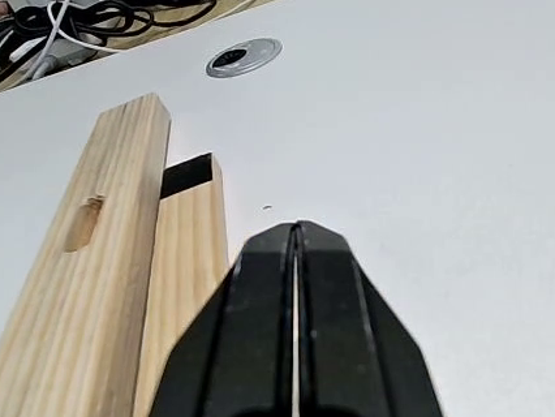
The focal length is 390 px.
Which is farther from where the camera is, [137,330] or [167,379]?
[137,330]

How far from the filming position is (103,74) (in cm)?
36.1

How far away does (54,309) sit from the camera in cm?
12.2

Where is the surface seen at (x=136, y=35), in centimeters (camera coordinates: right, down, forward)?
(-16.7, -20.5, 47.8)

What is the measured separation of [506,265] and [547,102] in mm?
86

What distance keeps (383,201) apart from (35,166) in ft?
0.734

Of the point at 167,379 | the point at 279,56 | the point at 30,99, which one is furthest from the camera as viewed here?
the point at 30,99

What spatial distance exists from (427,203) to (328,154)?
53 mm

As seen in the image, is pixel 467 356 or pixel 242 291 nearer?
pixel 242 291

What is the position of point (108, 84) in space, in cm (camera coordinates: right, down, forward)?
(-14.0, -10.4, 33.8)

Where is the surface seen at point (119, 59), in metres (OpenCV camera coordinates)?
(-0.151, -0.143, 0.386)

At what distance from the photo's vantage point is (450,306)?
0.345ft

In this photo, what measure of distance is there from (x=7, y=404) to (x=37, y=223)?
0.124 meters

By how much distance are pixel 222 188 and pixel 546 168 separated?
0.123 m

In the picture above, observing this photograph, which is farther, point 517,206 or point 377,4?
point 377,4

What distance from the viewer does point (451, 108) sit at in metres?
0.170

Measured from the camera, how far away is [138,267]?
0.133 m

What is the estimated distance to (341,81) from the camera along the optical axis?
0.219m

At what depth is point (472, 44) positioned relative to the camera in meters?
0.206

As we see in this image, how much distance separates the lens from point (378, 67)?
220 millimetres

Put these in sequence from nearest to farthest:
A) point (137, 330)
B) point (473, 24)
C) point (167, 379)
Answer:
point (167, 379), point (137, 330), point (473, 24)

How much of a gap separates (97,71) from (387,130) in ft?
1.026

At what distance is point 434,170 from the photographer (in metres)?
0.146
